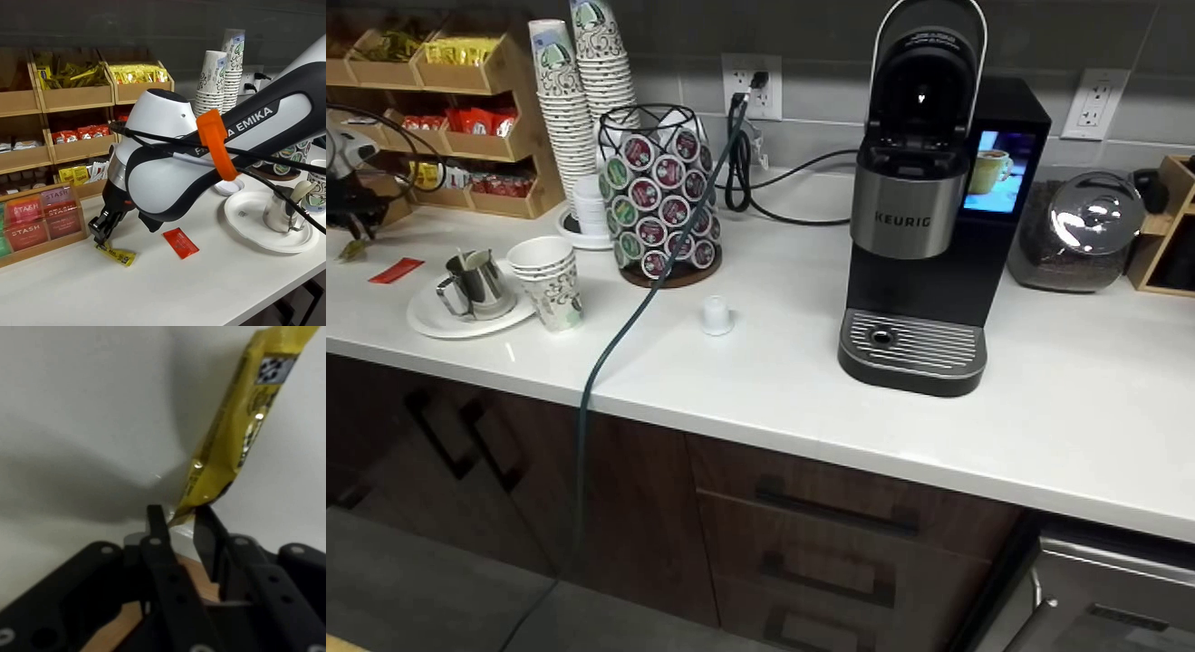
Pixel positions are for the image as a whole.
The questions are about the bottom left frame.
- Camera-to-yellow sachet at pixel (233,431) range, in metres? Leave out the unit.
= 0.141
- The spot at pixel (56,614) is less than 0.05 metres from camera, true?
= No.
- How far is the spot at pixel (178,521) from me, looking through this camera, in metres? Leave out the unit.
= 0.181
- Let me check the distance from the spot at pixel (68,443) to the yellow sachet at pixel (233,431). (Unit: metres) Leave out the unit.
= 0.070
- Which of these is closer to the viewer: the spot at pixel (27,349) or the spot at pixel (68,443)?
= spot at pixel (27,349)
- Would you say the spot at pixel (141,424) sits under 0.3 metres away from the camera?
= Yes.
